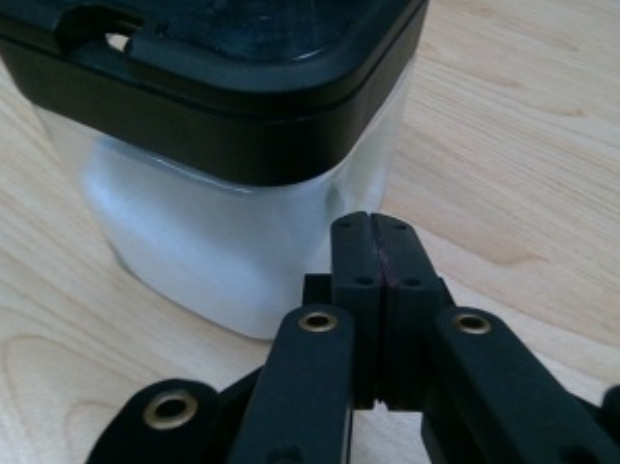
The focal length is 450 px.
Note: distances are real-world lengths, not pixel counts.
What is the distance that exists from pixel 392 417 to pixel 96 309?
9.0 centimetres

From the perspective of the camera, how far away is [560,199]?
6.65 inches

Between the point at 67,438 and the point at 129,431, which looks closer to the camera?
the point at 129,431

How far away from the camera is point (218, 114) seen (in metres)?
0.071

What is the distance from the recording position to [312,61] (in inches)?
2.83

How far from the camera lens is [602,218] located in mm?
164

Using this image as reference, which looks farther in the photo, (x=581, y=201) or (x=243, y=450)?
(x=581, y=201)

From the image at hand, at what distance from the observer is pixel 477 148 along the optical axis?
0.185 meters

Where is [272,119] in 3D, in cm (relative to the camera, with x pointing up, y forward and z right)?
(1.8, 7.0, -0.6)

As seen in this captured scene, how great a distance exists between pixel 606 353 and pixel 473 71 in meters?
0.148

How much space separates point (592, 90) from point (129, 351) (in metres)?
0.234

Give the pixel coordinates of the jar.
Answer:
(224, 164)

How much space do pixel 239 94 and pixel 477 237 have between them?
0.377ft

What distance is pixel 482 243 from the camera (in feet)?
0.507

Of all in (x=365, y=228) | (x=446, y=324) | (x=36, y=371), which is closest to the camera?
(x=446, y=324)

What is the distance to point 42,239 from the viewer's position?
15.0cm

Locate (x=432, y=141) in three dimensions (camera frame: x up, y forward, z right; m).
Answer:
(0.038, 0.187, 0.051)

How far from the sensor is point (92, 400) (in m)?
0.118
